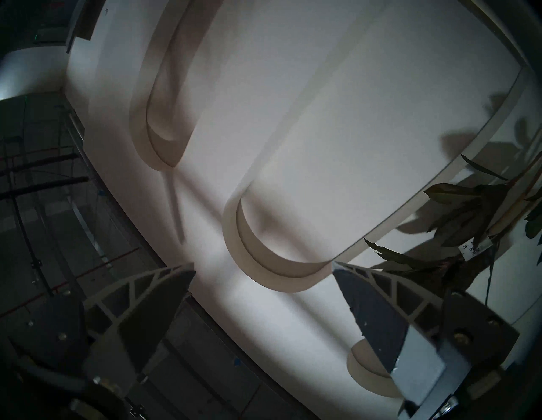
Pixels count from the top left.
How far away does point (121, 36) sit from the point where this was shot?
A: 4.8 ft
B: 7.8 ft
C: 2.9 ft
A
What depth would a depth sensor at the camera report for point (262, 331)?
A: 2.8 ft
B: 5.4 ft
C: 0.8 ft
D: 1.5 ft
B
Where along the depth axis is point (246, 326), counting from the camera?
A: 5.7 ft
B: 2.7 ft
A
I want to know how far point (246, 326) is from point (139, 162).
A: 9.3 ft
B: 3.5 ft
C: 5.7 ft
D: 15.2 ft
C
